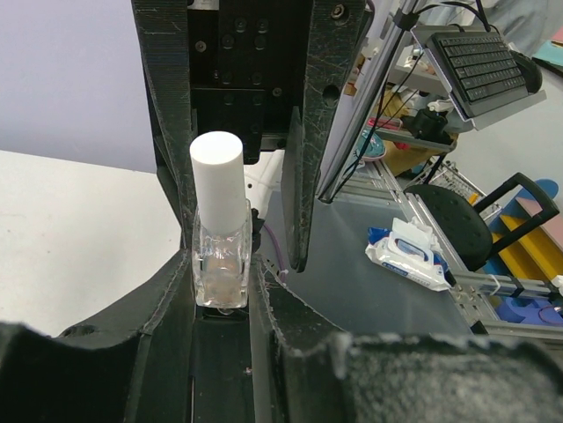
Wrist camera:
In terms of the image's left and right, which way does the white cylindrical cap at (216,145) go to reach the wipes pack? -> Right.
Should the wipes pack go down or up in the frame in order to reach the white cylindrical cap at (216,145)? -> Up.
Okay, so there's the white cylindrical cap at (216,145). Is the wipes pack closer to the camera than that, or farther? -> Farther.
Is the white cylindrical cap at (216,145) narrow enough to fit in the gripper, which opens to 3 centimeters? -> Yes.
